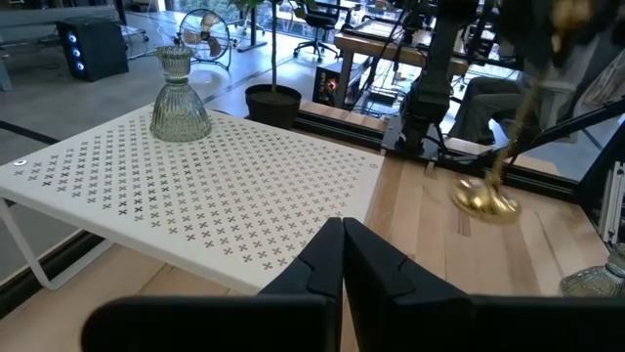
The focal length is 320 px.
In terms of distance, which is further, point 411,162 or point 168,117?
point 411,162

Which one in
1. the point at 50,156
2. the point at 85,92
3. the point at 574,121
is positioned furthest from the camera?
the point at 85,92

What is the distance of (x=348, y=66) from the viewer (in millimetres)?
2130

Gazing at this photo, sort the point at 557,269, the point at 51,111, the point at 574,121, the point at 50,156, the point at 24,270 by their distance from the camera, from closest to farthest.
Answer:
the point at 50,156
the point at 24,270
the point at 557,269
the point at 574,121
the point at 51,111

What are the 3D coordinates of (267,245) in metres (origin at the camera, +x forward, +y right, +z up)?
(0.245, -0.037, -0.051)

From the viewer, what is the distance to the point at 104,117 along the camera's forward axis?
254.2 cm

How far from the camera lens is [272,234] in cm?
25.7

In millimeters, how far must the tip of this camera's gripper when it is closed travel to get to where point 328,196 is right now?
202

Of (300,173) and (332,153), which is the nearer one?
(300,173)

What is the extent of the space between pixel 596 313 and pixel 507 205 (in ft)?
2.235

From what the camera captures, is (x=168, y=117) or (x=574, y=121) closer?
(x=168, y=117)

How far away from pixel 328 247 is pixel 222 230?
19.1 cm

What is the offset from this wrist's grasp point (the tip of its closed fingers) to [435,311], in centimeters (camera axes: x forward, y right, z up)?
(-6.7, 0.6, 0.1)

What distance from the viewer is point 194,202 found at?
27.7 cm

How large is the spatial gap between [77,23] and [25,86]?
0.736m

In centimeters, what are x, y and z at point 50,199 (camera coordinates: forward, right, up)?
(25.6, -21.6, -1.7)

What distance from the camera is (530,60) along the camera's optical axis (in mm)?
266

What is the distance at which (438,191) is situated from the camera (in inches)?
25.12

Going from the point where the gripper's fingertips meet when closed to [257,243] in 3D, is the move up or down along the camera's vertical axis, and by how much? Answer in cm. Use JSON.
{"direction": "down", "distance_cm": 3.1}

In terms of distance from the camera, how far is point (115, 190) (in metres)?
0.277

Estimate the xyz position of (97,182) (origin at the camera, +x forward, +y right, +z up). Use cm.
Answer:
(28.2, -19.6, -0.3)

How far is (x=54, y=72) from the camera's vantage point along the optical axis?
10.464 feet

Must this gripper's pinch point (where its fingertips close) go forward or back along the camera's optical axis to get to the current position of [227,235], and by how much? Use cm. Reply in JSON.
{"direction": "forward", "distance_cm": 13.9}

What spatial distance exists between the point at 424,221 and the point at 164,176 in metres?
0.423

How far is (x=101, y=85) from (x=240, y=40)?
7.058 feet

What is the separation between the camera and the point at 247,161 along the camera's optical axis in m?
0.344

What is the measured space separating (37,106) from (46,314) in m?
3.095
